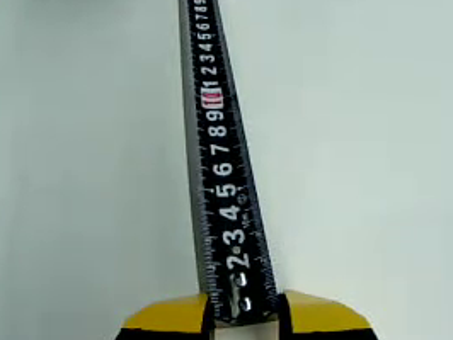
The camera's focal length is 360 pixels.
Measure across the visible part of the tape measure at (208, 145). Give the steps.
Actual span ≈ 2.4 cm
Edge pixels: (188, 149), (244, 139)
Span in the image = √((244 − 188)² + (149 − 139)²) = 57 px
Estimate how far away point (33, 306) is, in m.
0.123
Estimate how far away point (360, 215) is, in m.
0.145
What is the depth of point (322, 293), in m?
0.126
